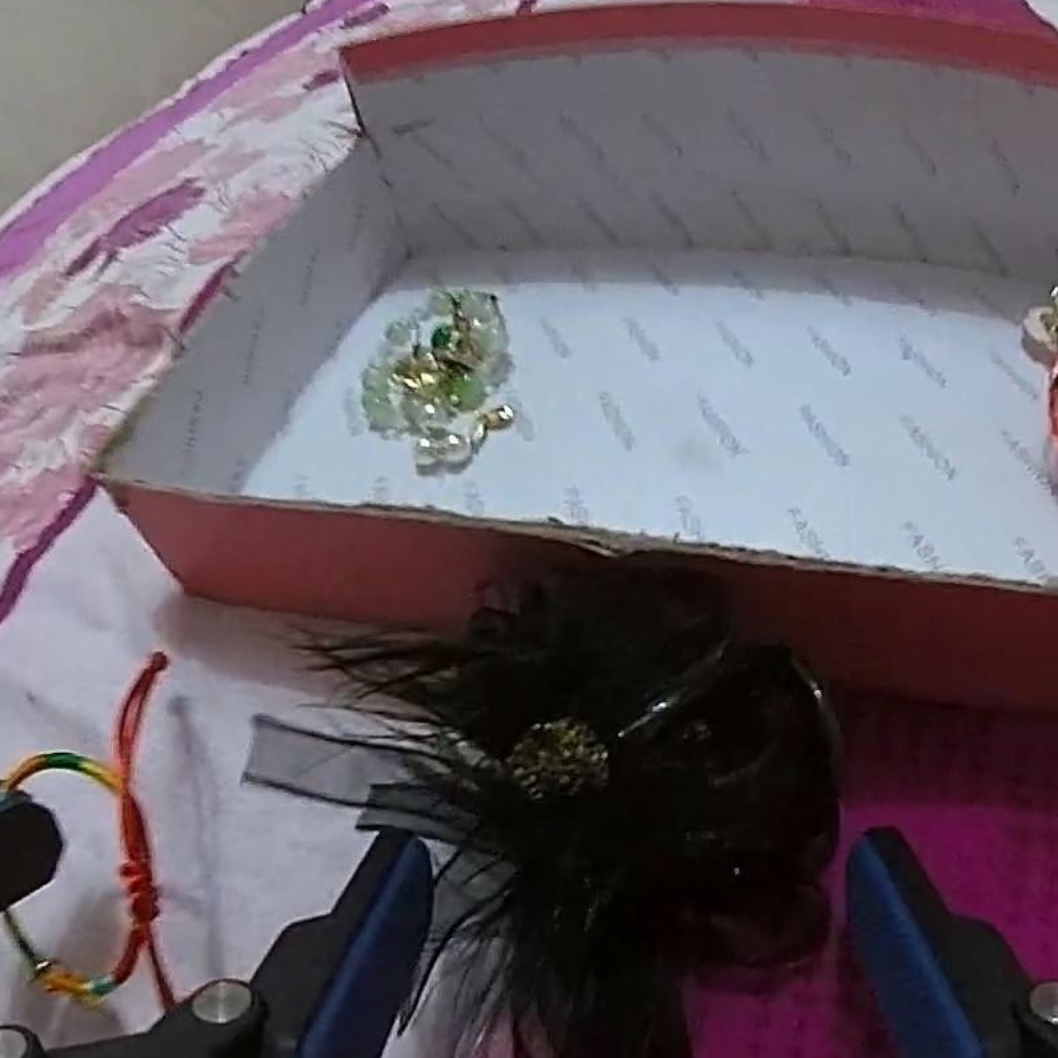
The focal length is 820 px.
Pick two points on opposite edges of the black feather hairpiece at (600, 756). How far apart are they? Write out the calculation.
Real size ≈ 7.4 cm
Opposite edges: (543, 581), (683, 1006)
Apparent size = sqrt((683 - 543)^2 + (1006 - 581)^2) = 447 px
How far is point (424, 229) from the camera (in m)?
0.265
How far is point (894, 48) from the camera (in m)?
0.174
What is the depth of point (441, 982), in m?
0.135
